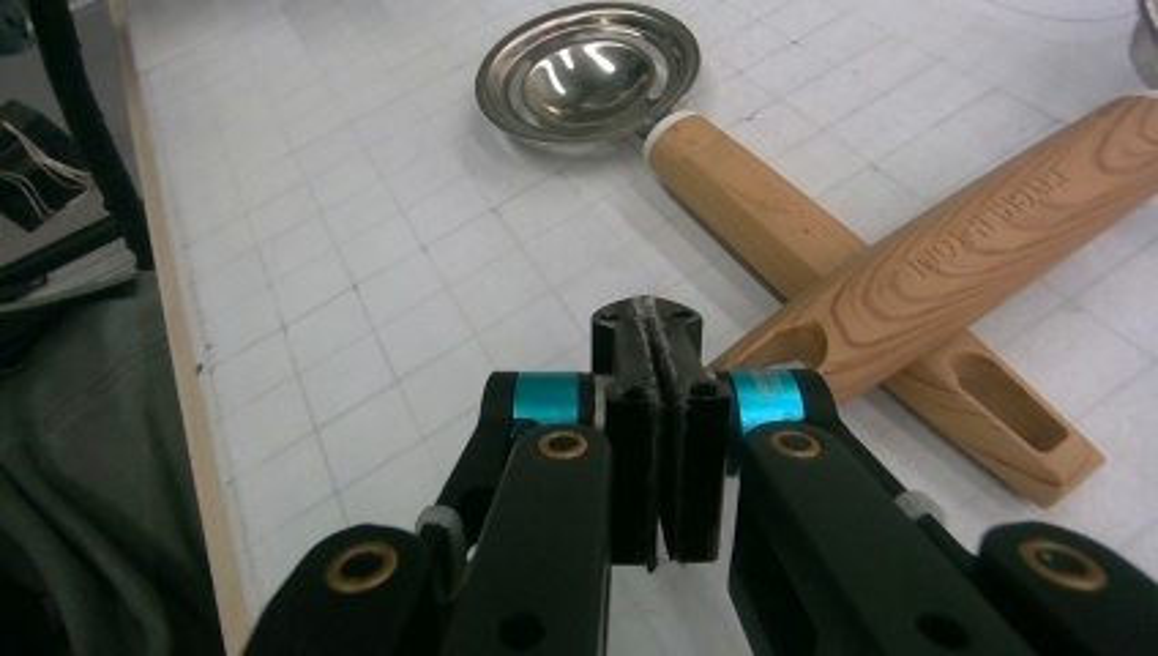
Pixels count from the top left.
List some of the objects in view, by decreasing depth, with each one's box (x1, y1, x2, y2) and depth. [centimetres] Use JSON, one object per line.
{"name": "wooden handled metal ladle", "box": [475, 3, 1101, 506], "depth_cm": 19.6}
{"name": "wooden handled utensil", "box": [650, 96, 1158, 506], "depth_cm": 11.5}

